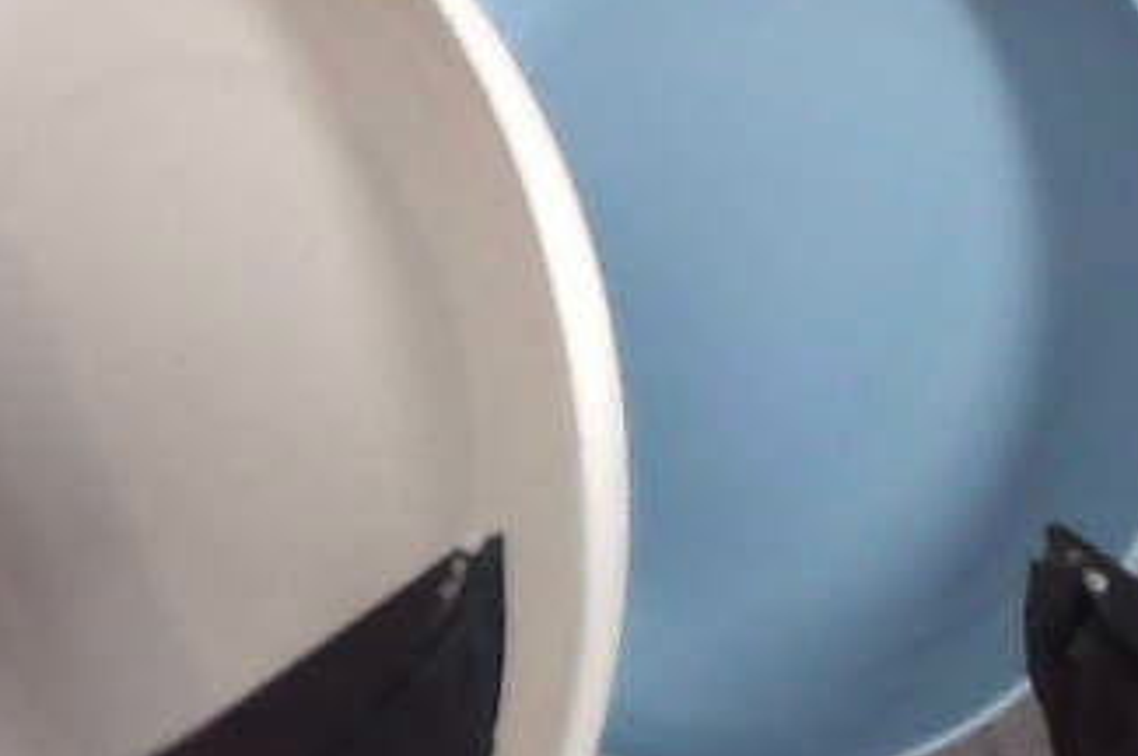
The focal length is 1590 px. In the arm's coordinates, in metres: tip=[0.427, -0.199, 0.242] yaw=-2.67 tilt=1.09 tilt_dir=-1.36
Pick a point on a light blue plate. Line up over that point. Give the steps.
Light blue plate: at (859, 89)
Spot straight below the gripper: below the picture
Offset right in the picture ≈ 0.068 m
Offset up in the picture ≈ 0.173 m
Picture right, in the arm's axes = (cos(yaw), sin(yaw)) = (cos(-2.67), sin(-2.67)) = (-0.891, -0.454)
Picture up, in the arm's axes = (-sin(yaw), cos(yaw)) = (0.454, -0.891)
Move = offset right × picture right + offset up × picture up = 0.068 × (-0.891, -0.454) + 0.173 × (0.454, -0.891) = (0.018, -0.185) m
New position = tip + move = (0.427, -0.199) + (0.018, -0.185) = (0.445, -0.384) m
Distance to move = √(0.018² + (-0.185)²) = 0.186 m
Lined up before moving (within 0.02 m)? 0.186 ≥ 0.02, so no
